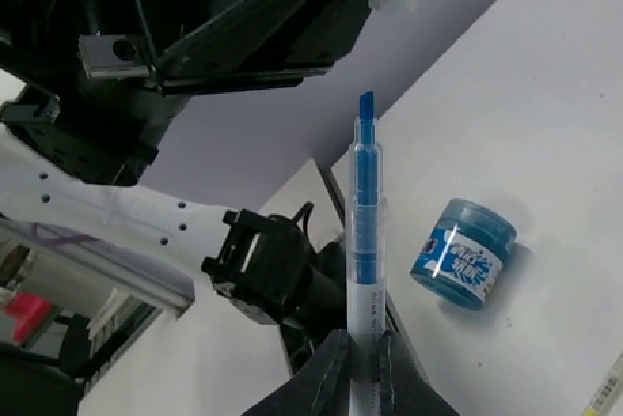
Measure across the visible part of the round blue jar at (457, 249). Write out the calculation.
Physical size ≈ 6.3 cm
Opposite edges: (430, 234), (500, 272)
Size in pixels = sqrt((500 - 430)^2 + (272 - 234)^2) = 80 px
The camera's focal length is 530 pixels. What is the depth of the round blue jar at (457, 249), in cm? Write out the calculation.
Depth = focal length * physical size / size in pixels = 530 * 6.3 / 80 = 41.7 cm
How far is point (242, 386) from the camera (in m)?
0.617
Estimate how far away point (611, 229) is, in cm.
39.6
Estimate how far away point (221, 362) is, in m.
0.672
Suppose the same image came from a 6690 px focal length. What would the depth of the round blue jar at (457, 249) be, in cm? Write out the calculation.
Depth = focal length * physical size / size in pixels = 6690 * 6.3 / 80 = 526.8 cm
